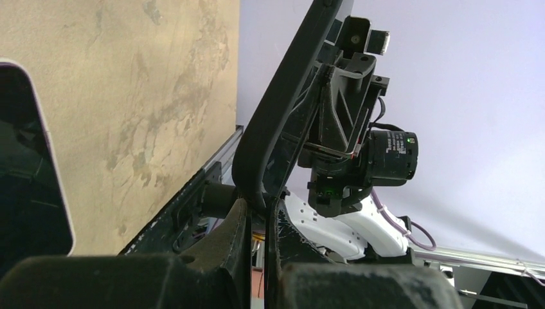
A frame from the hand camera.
Judging by eye, point 174,117 is 384 millimeters from the camera.
Point 215,81 lies at roughly 522 millimeters from the camera.
The distance from point 257,192 to point 315,151 is 150 millimeters.
Point 476,215 lies at roughly 747 millimeters from the camera.
Seen from the camera, point 257,192 lies at a depth of 101 millimeters.
The distance from the camera to point 308,24 comes out to 111 millimeters.
Measured from the camera, point 386,253 is 486 millimeters away.
